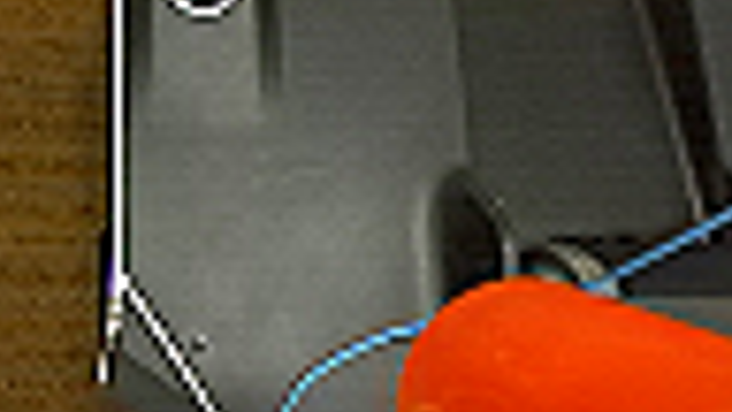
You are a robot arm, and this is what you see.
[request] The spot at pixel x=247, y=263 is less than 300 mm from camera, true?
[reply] no
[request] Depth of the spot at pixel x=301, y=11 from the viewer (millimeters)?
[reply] About 457 mm from the camera.
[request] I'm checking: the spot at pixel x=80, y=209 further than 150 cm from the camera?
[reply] no
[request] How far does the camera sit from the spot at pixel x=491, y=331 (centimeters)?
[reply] Roughly 16.7 cm.
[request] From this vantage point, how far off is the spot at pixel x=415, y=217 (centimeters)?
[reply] About 44.2 cm.
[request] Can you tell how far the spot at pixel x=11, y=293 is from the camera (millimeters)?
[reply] I'd estimate 631 mm.
